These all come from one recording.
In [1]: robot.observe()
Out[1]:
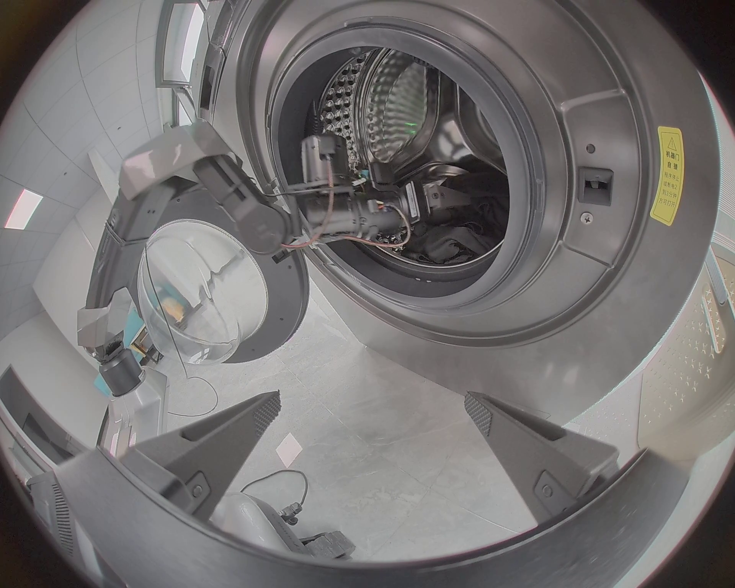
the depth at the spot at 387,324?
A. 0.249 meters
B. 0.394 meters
B. 0.394 meters
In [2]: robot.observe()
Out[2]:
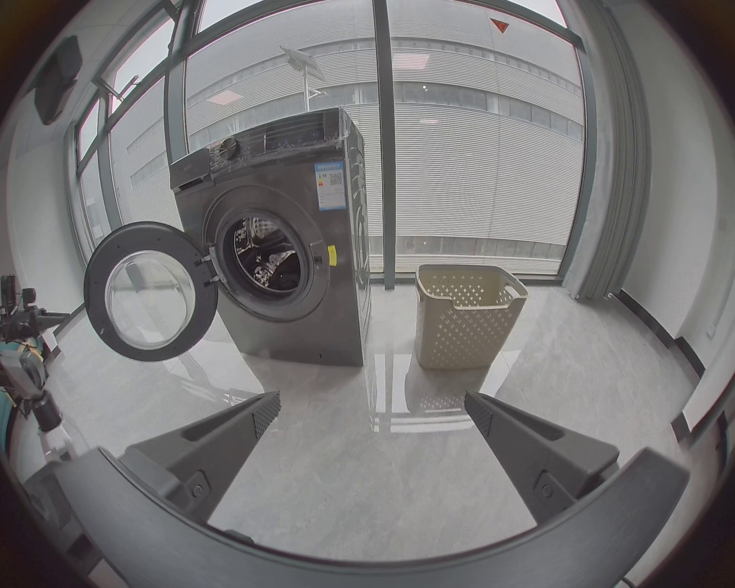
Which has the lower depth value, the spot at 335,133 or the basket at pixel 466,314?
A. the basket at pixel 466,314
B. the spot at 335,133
B. the spot at 335,133
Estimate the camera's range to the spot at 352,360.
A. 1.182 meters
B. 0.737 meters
B. 0.737 meters
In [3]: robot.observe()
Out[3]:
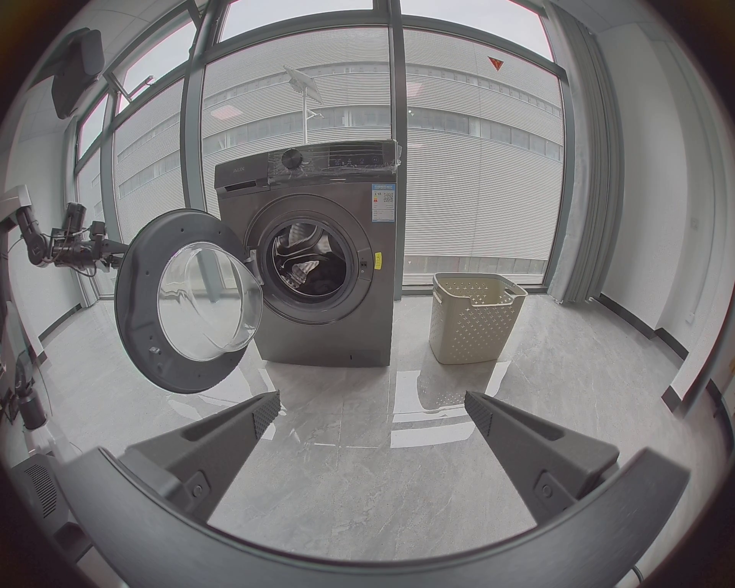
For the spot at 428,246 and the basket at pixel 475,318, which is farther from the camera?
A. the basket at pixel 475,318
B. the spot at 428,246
B. the spot at 428,246
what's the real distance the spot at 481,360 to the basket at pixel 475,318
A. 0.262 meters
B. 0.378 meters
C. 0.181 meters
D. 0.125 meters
A. 0.262 meters
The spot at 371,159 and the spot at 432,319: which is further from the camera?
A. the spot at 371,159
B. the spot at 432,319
B. the spot at 432,319
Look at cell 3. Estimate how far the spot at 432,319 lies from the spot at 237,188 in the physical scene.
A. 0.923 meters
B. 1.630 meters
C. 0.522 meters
A. 0.923 meters
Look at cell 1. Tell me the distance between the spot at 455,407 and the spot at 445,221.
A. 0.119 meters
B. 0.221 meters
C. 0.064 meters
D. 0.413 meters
D. 0.413 meters
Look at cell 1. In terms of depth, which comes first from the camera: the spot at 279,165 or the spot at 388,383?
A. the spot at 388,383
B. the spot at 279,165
B. the spot at 279,165
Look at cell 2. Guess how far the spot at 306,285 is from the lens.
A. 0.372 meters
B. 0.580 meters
B. 0.580 meters
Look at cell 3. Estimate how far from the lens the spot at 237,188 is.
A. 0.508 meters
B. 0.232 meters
A. 0.508 meters
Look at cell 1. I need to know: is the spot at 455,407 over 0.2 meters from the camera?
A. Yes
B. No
A. Yes
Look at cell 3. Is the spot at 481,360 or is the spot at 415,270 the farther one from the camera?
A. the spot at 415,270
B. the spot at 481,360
A. the spot at 415,270
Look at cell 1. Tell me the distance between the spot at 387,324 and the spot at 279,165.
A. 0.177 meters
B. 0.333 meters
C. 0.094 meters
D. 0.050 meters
B. 0.333 meters
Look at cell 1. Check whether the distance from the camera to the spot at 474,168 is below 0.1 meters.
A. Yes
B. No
B. No
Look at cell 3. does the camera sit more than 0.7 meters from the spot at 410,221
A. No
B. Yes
B. Yes
